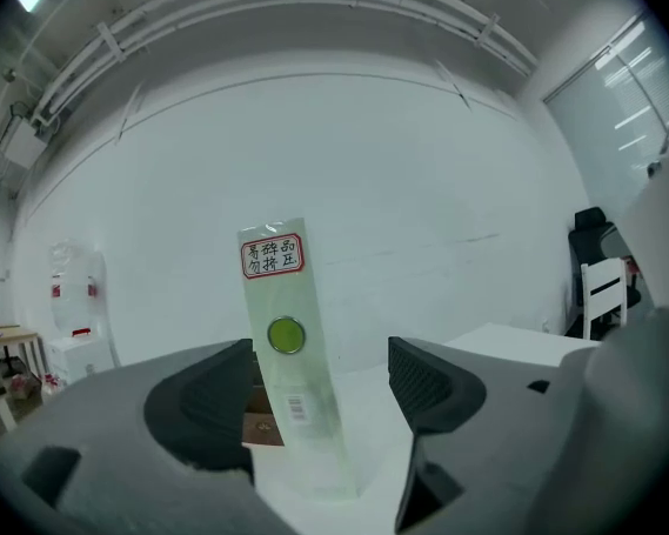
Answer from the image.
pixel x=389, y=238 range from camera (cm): 68.7
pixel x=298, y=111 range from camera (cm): 66.5
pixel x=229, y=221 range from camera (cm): 60.7
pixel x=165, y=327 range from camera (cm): 55.1
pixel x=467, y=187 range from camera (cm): 76.6
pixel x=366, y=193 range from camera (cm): 68.4
